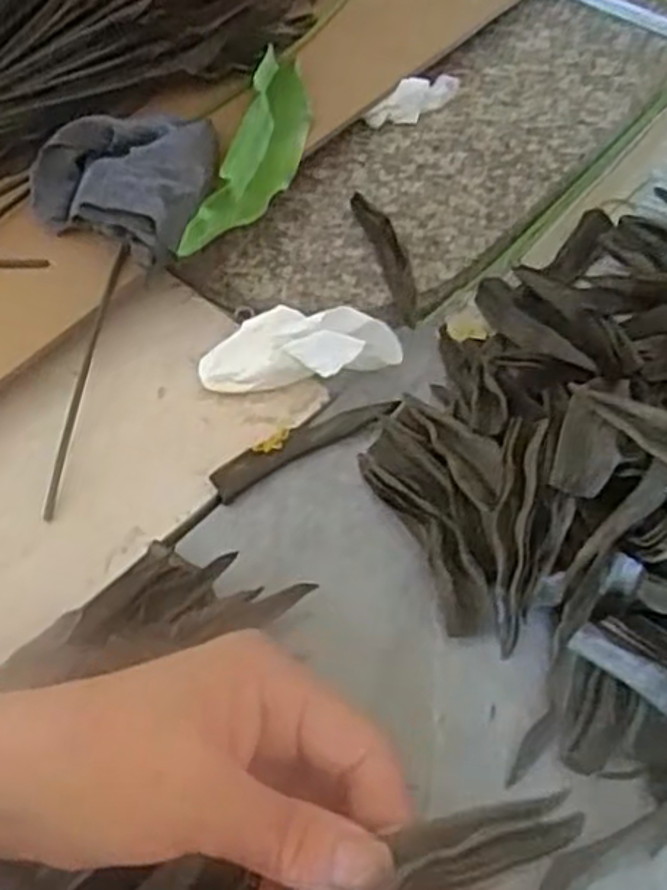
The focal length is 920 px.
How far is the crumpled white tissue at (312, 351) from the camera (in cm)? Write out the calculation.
Edge pixels: (196, 371), (397, 336)
Real size: about 11.8 cm
Apparent size = sqrt((397 - 196)^2 + (371 - 336)^2) = 204 px
Distance = focal length * real size / apparent size = 920 * 11.8 / 204 = 53.2 cm
